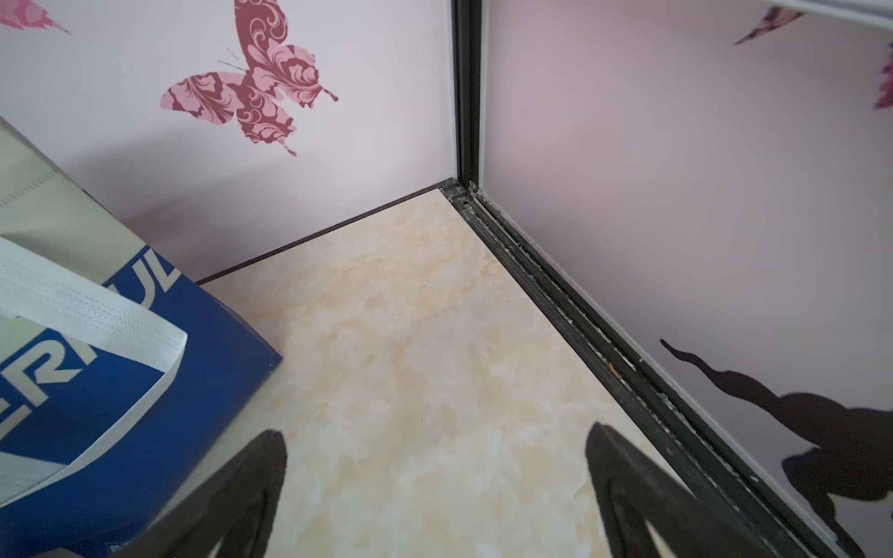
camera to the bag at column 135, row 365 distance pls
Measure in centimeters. about 20 centimetres
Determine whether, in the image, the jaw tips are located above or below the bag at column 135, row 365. below
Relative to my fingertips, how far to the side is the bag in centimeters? left 19 centimetres
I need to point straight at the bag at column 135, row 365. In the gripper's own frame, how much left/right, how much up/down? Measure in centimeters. left 19 centimetres; down 5 centimetres
